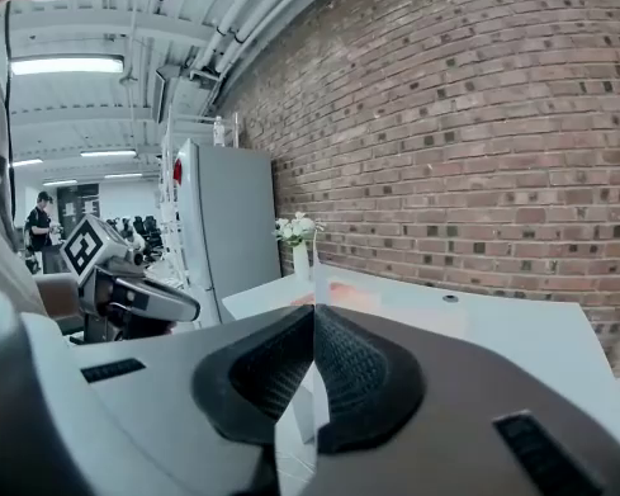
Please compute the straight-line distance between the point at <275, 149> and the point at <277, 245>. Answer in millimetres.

That's roughly 720 millimetres.

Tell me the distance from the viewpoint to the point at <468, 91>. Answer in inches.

16.5 inches or so.

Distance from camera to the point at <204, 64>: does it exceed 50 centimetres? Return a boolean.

True

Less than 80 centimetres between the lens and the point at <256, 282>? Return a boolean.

False

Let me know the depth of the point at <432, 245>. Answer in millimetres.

Its depth is about 695 millimetres.

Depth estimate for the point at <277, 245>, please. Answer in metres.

The camera is 1.394 metres from the point at <277, 245>.

